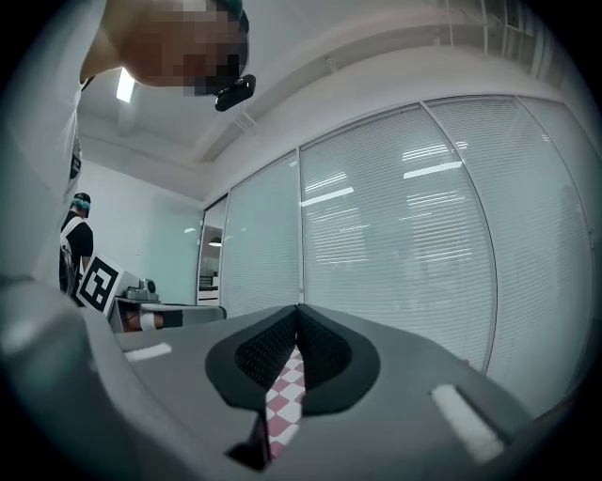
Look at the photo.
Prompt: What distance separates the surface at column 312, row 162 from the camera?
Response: Roughly 1225 mm

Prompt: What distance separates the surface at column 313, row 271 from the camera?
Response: Roughly 1031 mm

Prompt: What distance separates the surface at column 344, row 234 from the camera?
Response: Roughly 949 mm

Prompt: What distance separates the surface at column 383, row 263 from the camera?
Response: Roughly 773 mm

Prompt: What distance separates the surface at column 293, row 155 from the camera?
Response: Roughly 1382 mm

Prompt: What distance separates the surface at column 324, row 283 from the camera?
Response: Roughly 968 mm

